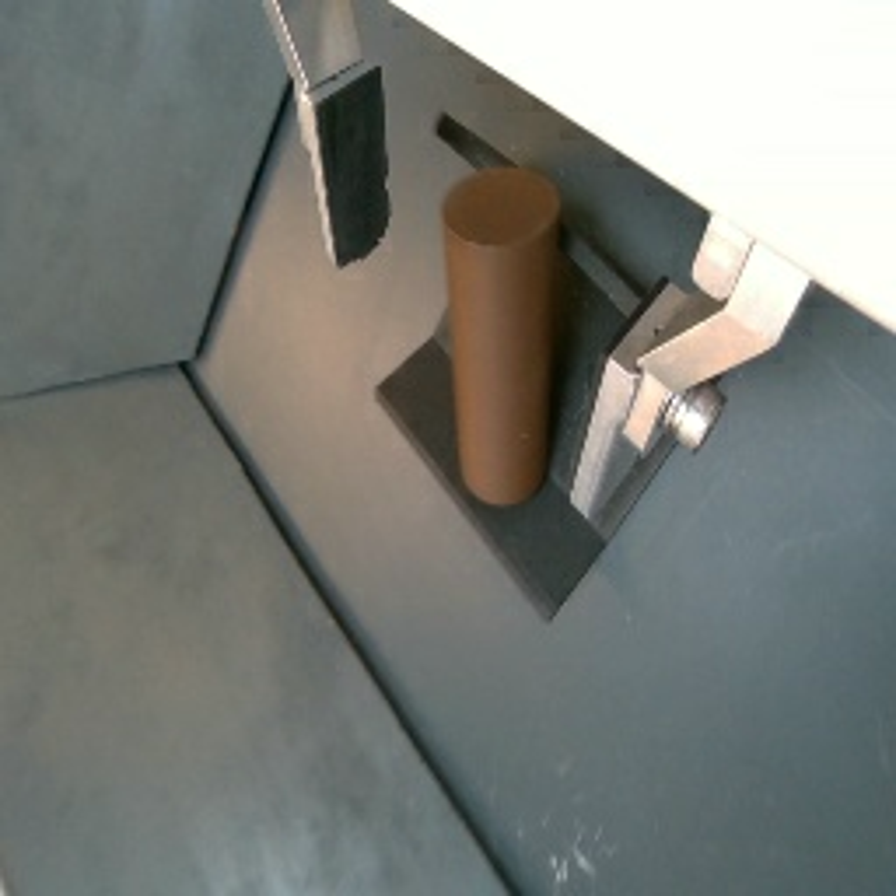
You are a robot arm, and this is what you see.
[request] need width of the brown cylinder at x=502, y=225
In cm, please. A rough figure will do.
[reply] Something like 4 centimetres.
